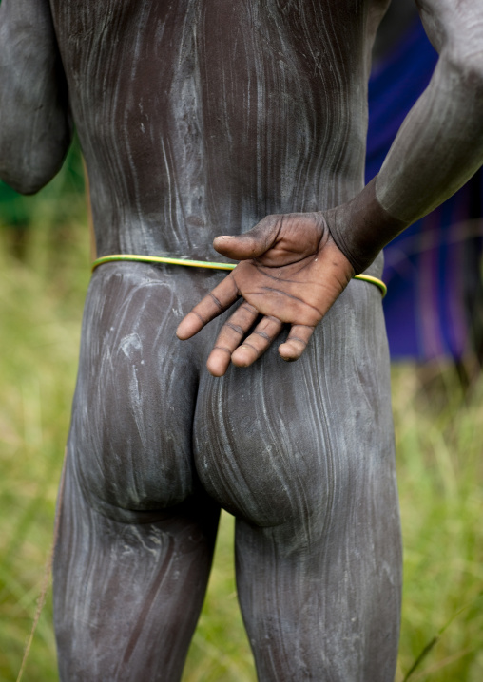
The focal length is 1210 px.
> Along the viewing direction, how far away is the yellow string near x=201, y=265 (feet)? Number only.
4.0
